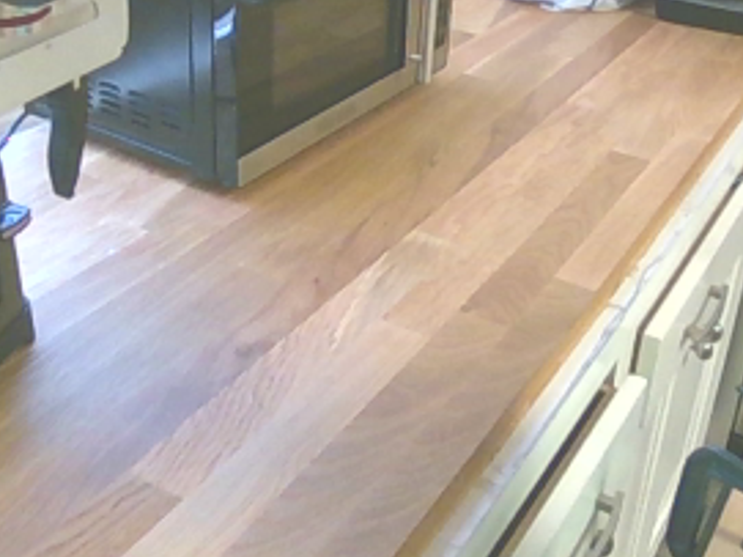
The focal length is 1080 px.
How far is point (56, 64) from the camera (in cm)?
73.0
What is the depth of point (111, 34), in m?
0.771
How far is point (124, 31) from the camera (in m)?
0.781
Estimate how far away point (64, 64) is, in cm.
73.7
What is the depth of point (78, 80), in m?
0.767
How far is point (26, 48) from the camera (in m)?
0.700
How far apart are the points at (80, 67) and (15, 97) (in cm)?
5.9
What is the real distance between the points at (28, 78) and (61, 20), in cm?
4.5
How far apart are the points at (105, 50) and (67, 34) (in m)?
0.043
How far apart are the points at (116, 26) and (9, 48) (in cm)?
9.4
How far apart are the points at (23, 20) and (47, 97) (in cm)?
10.6
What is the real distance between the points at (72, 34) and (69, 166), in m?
0.108
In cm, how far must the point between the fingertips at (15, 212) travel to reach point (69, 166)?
4.9
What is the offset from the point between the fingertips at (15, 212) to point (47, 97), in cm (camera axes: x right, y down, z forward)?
2.5, -8.2, -0.4
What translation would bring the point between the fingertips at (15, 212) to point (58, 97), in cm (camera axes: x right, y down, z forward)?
3.5, -8.1, -0.8
